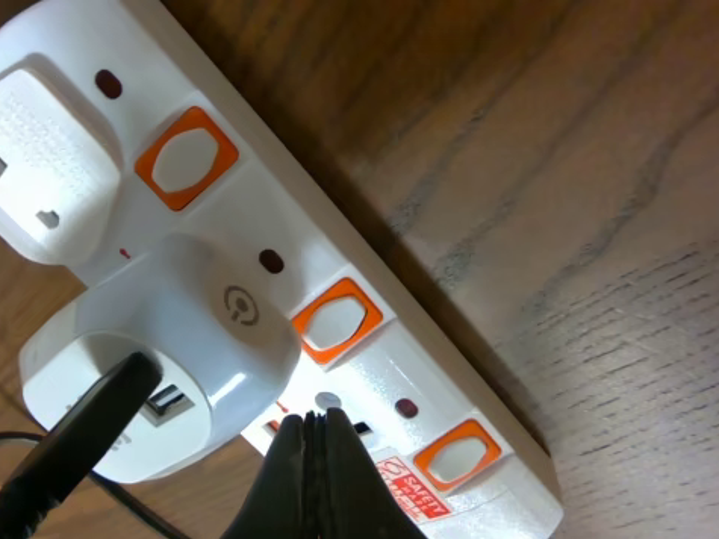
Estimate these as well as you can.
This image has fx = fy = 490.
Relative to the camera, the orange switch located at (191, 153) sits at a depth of 11.5 cm.
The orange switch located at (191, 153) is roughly 1.6 cm across.
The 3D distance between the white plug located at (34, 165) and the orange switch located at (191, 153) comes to 4.1 cm.
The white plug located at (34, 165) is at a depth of 12.1 cm.
